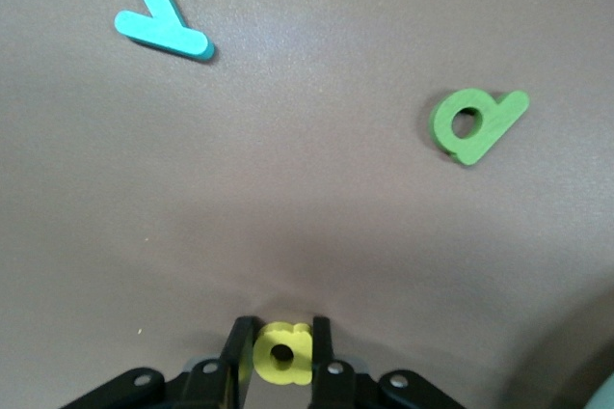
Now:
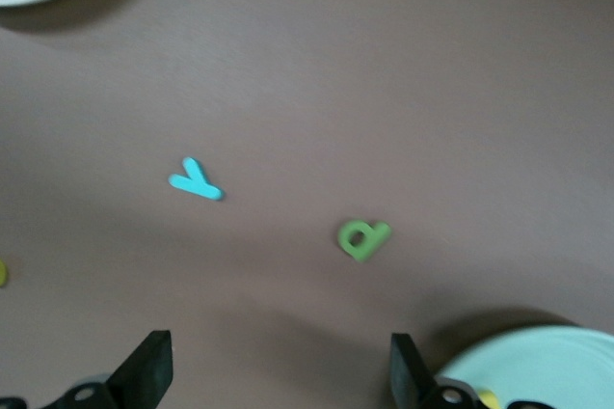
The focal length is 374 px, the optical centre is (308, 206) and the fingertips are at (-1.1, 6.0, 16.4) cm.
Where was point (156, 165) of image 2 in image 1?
out of view
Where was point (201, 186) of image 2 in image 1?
[174, 31]
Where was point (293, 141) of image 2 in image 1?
out of view
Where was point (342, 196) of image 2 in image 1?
[437, 45]
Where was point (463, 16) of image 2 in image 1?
out of view
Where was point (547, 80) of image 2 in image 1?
out of view
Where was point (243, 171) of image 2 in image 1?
[250, 1]
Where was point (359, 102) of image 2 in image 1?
out of view
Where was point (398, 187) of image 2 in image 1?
[543, 24]
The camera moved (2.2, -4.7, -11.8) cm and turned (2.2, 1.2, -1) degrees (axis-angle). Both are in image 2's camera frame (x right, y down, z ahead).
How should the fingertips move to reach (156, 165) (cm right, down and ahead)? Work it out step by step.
In image 1: out of view, so can't triangulate
Depth ≈ 25.9 cm
Right of the camera = (x − centre x) × depth / focal length = (156 − 308) × 25.9 / 374 = -10.5 cm
Down from the camera = (y − centre y) × depth / focal length = (165 − 206) × 25.9 / 374 = -2.8 cm
Offset = (right, down, depth) − fingertips = (-10.5, -2.8, 25.9) − (-1.1, 6.0, 16.4) = (-9.4, -8.8, 9.5) cm
Would the fingertips close on that exact spot? no
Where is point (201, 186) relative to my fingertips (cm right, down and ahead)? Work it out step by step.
In image 1: (174, 31)
Lens distortion: small
Without the rotation = (174, 31) rotated by (-2.2, -1.2, 1) degrees = (170, 45)
Parallax in y = 45 − 186 = -141 px
Pixels from centre = 45 − 206 = -161 px
Depth = (focal length × move down − pixels from centre × move ahead) / parallax = (374 × (-4.7) − (-161) × (-11.8)) / (-141) = (-1757.8 − 1899.8) / (-141) = -3657.6 / (-141) = 25.9 cm
Right of the camera = (x − centre x) × depth / focal length = (201 − 308) × 25.9 / 374 = -7.4 cm
Down from the camera = (y − centre y) × depth / focal length = (186 − 206) × 25.9 / 374 = -1.4 cm
Offset = (right, down, depth) − fingertips = (-7.4, -1.4, 25.9) − (-1.1, 6.0, 16.4) = (-6.3, -7.4, 9.5) cm
Would the fingertips close on that exact spot? no
